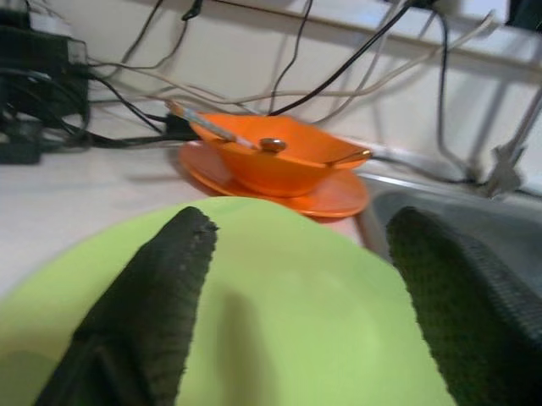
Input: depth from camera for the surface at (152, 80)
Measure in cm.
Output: 58.0 centimetres
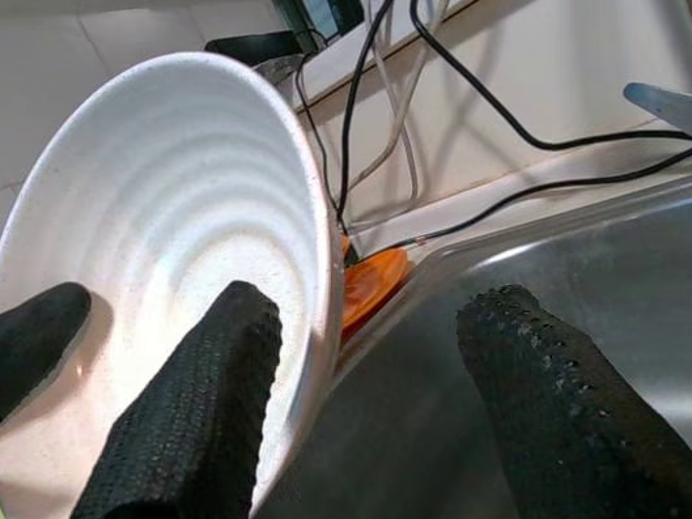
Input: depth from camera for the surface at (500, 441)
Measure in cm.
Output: 8.2 centimetres
